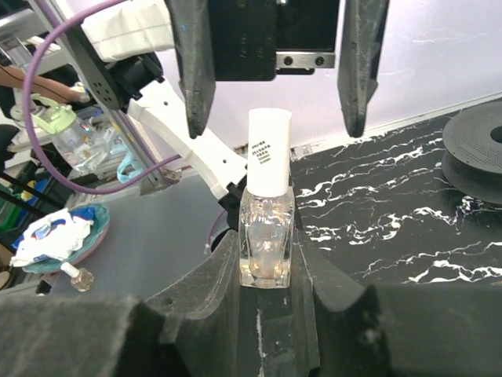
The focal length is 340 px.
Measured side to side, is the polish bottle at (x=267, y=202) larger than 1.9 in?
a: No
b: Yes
a
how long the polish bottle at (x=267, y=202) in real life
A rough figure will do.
3 in.
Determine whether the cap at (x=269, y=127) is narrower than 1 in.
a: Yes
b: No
a
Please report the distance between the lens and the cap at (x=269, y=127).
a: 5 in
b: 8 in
a
